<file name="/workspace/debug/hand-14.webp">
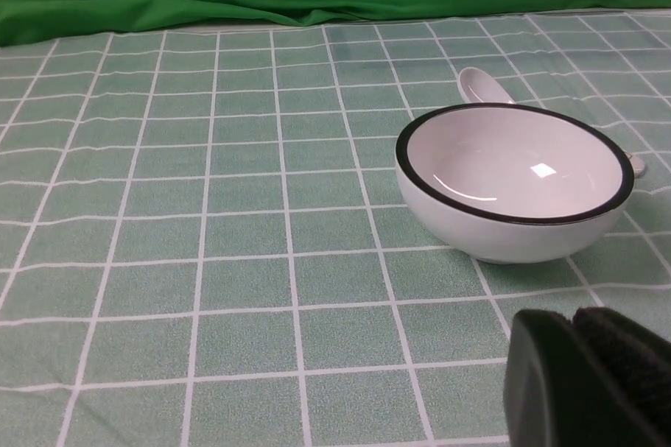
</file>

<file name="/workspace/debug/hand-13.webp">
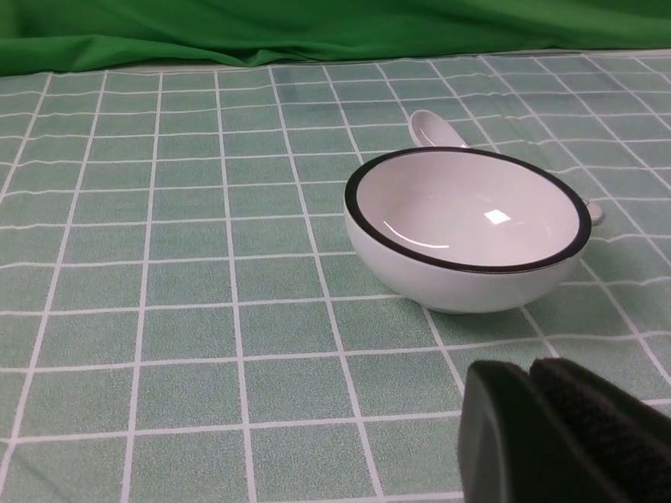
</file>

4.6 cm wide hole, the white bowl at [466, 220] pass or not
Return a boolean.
false
